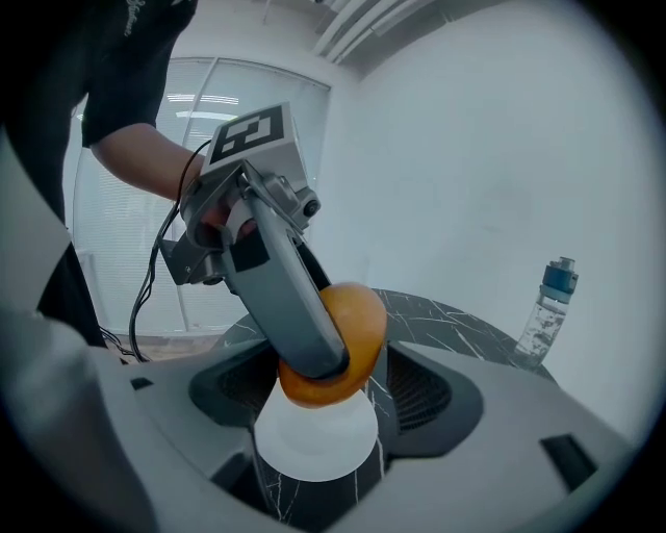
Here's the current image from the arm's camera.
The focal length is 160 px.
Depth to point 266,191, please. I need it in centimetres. 10.4 centimetres.
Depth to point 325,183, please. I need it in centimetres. 124.5 centimetres.
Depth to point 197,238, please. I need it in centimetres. 9.4 centimetres.
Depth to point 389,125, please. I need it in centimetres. 82.4 centimetres.
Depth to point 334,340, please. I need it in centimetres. 8.0 centimetres.
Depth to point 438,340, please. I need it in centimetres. 33.6 centimetres.
